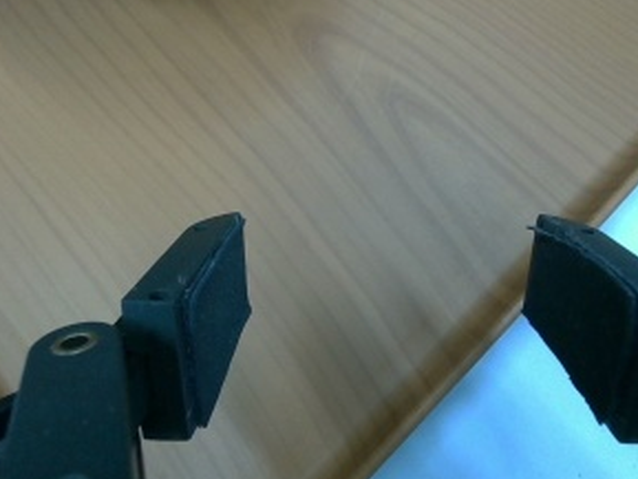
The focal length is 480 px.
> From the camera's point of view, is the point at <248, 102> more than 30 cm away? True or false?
False.
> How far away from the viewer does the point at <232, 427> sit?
12.3 cm.
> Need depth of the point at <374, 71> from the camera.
15.4 cm.
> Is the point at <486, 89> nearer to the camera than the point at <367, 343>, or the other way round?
The point at <367, 343>.
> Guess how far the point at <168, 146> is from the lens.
14.9 cm.
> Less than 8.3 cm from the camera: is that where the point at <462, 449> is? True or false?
False.
